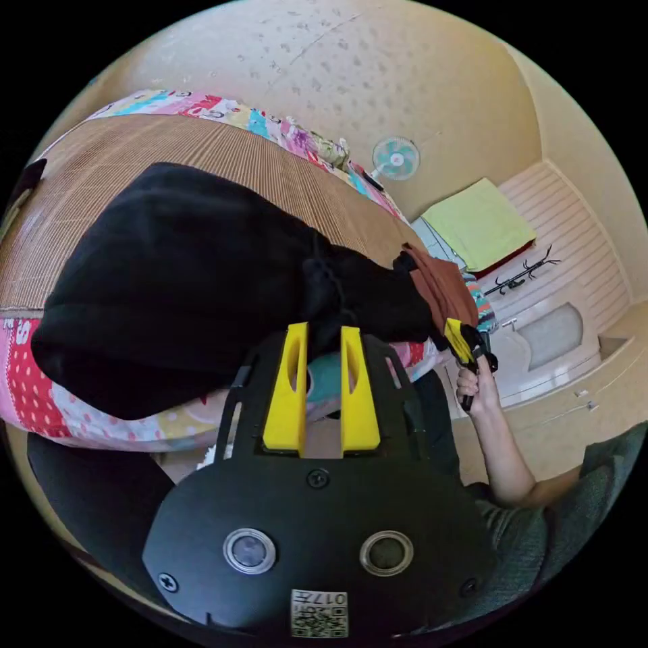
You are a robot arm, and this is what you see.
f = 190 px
the spot at (422, 228) distance from viewpoint:
67 in
measured depth of the spot at (343, 210):
20 in
the spot at (440, 330) vs the spot at (372, 237) farther:
the spot at (372, 237)
farther object (the spot at (385, 205) | the spot at (286, 171)):
the spot at (385, 205)
3D distance between the spot at (422, 228) and the spot at (286, 171):
72 in
measured depth of the spot at (451, 315):
18 in
